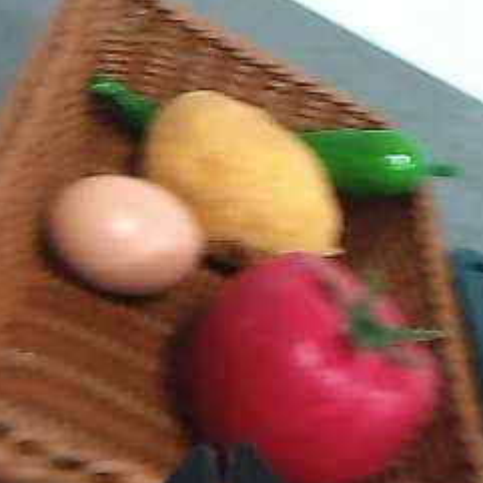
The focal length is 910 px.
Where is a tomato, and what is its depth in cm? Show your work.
Pixel: (313, 371)
Opposite edges: (208, 303), (402, 446)
Size in pixels = √((402 - 208)² + (446 - 303)²) = 241 px
True size ≈ 7.8 cm
Depth = focal length · true size / size in pixels = 910 · 7.8 / 241 = 29.5 cm
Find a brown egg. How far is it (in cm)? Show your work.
Pixel: (121, 231)
Opposite edges: (55, 200), (192, 268)
Size in pixels = √((192 - 55)² + (268 - 200)²) = 153 px
True size ≈ 5.8 cm
Depth = focal length · true size / size in pixels = 910 · 5.8 / 153 = 34.5 cm
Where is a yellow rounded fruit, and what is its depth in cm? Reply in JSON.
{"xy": [255, 185], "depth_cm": 36.4}
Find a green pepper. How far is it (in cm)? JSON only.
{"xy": [365, 161], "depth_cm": 42.3}
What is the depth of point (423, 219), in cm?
41.2
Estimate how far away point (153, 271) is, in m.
0.340
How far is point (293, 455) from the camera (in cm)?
28.3
